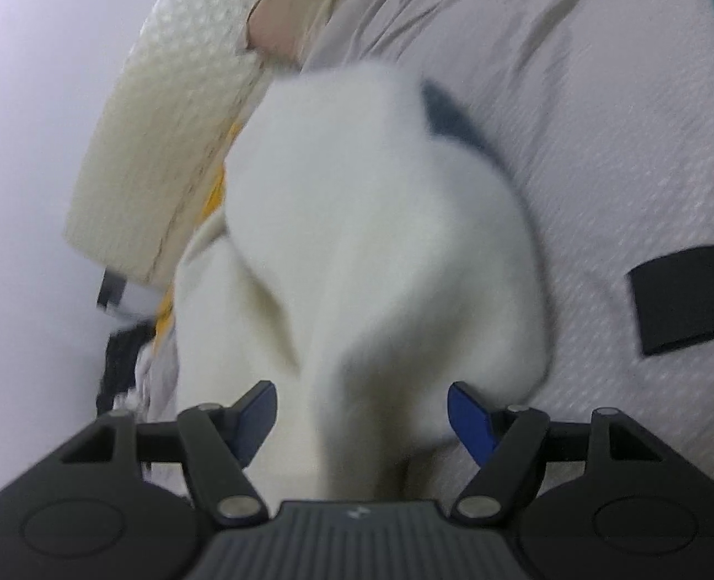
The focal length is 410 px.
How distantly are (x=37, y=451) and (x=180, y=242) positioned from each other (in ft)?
2.95

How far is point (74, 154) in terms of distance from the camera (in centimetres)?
105.1

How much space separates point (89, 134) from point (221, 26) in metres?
0.55

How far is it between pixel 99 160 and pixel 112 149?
0.06 meters

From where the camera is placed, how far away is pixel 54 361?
1.33 meters

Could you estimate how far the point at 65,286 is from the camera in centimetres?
127.4

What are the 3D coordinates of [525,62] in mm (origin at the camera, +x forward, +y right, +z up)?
(190, 93, 128)

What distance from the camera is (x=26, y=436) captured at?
3.319ft

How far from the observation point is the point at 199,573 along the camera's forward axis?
0.04 meters

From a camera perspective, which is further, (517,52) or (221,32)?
(221,32)

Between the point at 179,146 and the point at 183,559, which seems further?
the point at 179,146

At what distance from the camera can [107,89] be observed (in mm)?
972

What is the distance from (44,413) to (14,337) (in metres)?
0.41

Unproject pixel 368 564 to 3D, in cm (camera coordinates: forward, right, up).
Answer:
(4.6, 0.1, -3.7)

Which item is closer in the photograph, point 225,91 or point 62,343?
point 225,91

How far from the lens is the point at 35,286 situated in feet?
4.08

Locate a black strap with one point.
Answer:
(712, 293)

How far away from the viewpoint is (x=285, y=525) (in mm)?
53
